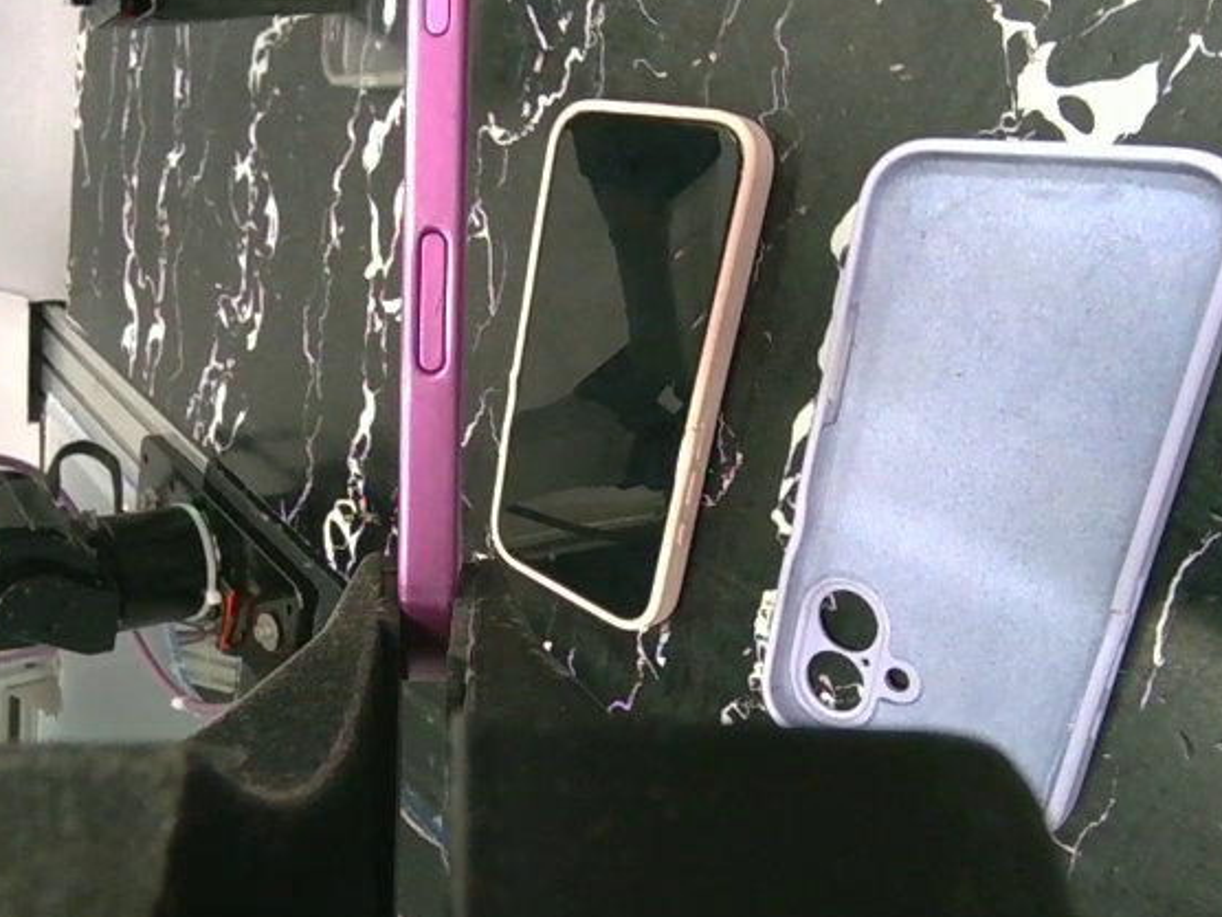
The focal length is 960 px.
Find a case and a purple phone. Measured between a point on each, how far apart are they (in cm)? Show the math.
Case: at (1045, 271), depth ≈ 20.2 cm
Purple phone: at (429, 253), depth ≈ 11.7 cm
Offset in the image plane ≈ 12.7 cm
Depth offset = 20.2 - 11.7 = 8.5 cm
Straight-line distance = √(offset in the image plane² + depth offset²) = √(12.7² + 8.5²) = 15.3 cm
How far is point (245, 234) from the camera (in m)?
0.472
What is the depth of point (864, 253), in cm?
23.2
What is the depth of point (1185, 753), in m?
0.194
